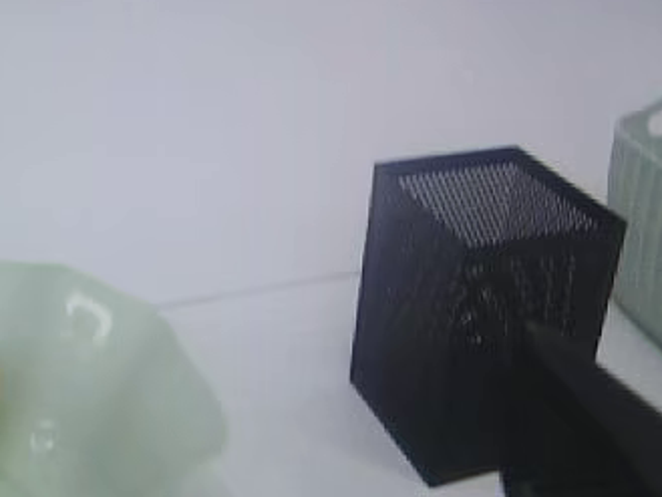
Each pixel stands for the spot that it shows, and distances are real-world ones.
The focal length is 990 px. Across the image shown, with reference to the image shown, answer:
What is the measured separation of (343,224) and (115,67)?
0.28 m

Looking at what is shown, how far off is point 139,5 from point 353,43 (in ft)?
0.67

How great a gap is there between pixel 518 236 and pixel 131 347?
0.495ft

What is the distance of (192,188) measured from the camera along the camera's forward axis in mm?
597

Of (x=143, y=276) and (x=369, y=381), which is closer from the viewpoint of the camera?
(x=369, y=381)

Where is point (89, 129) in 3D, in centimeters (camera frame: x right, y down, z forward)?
(-16.2, -7.9, 65.0)

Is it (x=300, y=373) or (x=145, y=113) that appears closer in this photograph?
(x=300, y=373)

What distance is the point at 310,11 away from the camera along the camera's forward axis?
91.5 centimetres

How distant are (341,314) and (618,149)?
15.8 centimetres

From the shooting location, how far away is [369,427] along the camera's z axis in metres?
0.43

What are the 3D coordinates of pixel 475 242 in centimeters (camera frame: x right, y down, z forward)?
(5.1, -0.3, 36.4)

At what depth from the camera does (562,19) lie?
3.127 feet

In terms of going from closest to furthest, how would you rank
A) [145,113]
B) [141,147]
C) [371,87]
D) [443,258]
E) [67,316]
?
[443,258]
[67,316]
[141,147]
[145,113]
[371,87]

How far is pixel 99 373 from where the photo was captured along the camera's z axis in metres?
0.39

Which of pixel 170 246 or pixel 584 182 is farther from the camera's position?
pixel 584 182

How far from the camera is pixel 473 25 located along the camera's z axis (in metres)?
0.91

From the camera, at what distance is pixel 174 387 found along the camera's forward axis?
0.36 metres

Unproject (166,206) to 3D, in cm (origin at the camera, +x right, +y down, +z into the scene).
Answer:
(-9.6, -2.4, 57.5)

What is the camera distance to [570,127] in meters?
0.73

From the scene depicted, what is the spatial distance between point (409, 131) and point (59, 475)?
1.275 ft

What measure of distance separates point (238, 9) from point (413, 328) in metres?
0.57

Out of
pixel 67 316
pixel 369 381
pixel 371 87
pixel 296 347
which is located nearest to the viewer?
pixel 67 316

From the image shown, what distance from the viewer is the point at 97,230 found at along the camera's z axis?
1.781 feet
